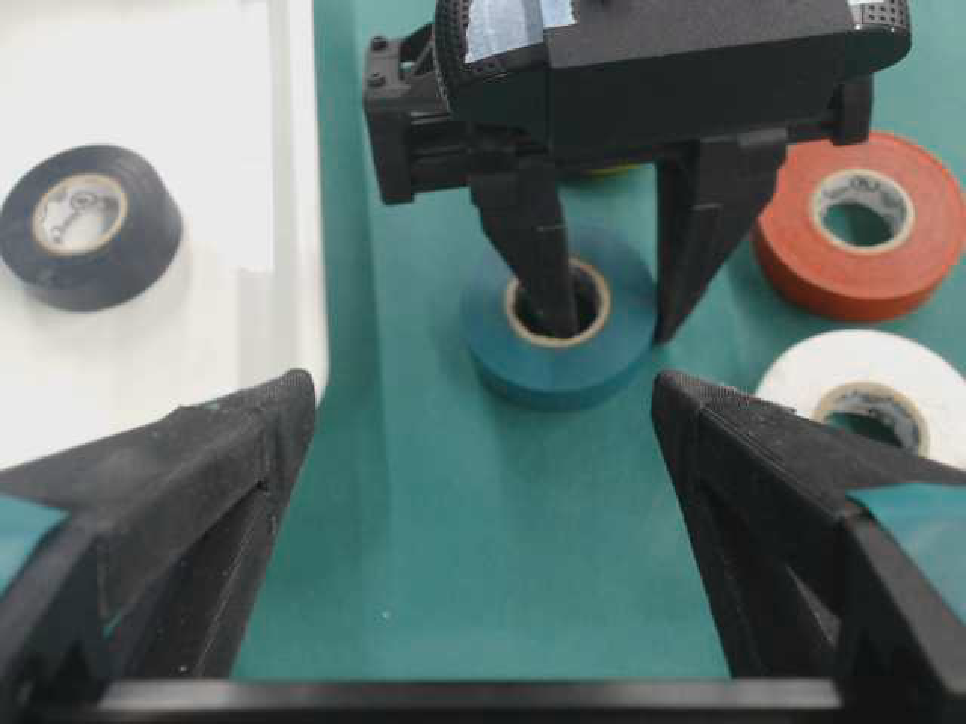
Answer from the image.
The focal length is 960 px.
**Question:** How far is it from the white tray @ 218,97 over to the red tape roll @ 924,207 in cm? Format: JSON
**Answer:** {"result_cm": 29.1}

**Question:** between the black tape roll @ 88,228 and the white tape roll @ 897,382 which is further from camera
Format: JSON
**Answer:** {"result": "black tape roll"}

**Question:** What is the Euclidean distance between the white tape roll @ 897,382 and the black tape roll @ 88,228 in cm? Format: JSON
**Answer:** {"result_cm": 31.1}

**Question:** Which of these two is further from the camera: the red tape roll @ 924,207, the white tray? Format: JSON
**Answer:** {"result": "white tray"}

